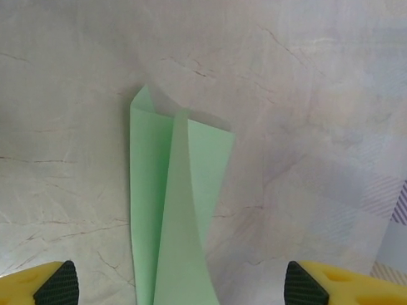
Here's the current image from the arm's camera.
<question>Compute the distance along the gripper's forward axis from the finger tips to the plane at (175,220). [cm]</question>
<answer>Roughly 7.1 centimetres ahead of the tips.</answer>
